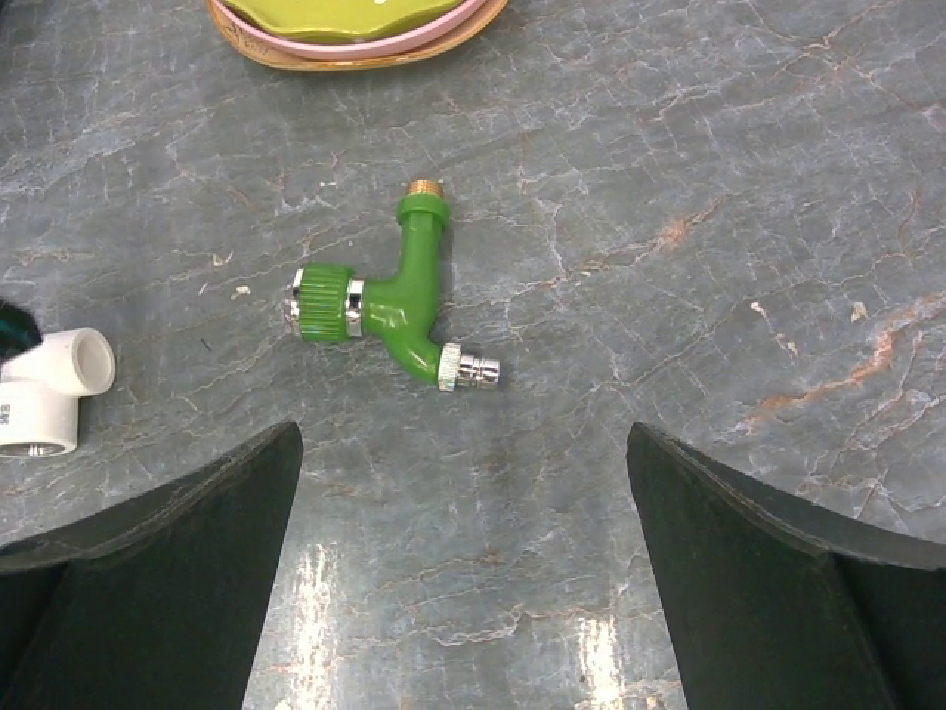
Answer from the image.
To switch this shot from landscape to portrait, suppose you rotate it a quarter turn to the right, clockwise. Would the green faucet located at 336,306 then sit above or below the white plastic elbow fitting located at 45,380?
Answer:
below
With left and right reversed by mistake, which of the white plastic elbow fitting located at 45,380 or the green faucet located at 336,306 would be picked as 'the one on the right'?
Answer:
the white plastic elbow fitting
